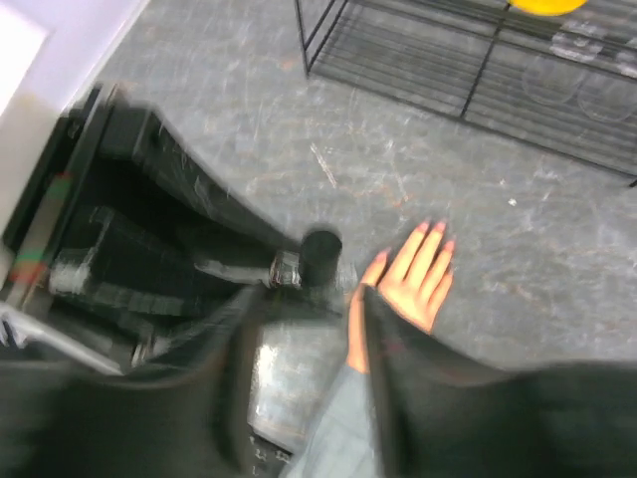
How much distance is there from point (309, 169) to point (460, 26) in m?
0.30

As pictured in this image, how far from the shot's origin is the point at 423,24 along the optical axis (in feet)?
1.79

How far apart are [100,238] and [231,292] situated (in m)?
0.06

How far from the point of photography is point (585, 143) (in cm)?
46.8

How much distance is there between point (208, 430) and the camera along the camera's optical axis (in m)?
0.08

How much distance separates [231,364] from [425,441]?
52mm

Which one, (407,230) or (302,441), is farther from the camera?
(407,230)

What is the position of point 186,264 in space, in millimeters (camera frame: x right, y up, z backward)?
(-47, -9, -139)

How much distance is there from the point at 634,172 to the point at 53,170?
0.57 meters

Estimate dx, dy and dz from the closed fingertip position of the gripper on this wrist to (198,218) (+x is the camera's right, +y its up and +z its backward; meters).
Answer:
(-0.045, 0.029, -0.004)

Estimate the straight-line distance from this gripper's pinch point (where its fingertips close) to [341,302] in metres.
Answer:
0.04

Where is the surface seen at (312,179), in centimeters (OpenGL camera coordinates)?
(-0.6, 7.6, -49.0)

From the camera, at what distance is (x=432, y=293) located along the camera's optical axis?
419 mm

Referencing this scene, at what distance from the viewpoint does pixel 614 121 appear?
1.547 ft

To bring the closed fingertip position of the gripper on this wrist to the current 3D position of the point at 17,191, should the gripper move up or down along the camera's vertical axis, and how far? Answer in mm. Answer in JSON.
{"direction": "up", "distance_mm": 35}

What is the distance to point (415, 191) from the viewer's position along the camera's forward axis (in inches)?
18.62

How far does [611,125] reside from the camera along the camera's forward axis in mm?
470

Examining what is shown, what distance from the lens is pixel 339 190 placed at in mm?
483

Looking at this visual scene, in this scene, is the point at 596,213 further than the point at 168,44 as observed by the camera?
No

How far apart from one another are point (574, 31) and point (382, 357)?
59.4 cm

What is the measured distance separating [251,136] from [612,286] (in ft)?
1.51

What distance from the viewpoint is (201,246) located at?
17.3 centimetres

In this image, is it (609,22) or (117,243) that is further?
(609,22)

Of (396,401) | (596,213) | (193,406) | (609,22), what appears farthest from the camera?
(609,22)

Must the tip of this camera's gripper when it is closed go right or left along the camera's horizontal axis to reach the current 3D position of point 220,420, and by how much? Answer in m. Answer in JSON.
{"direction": "left", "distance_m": 0.020}

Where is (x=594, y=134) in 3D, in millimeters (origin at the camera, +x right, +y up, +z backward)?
(339, 128, -469)

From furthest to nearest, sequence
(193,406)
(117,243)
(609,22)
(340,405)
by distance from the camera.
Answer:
(609,22)
(340,405)
(117,243)
(193,406)
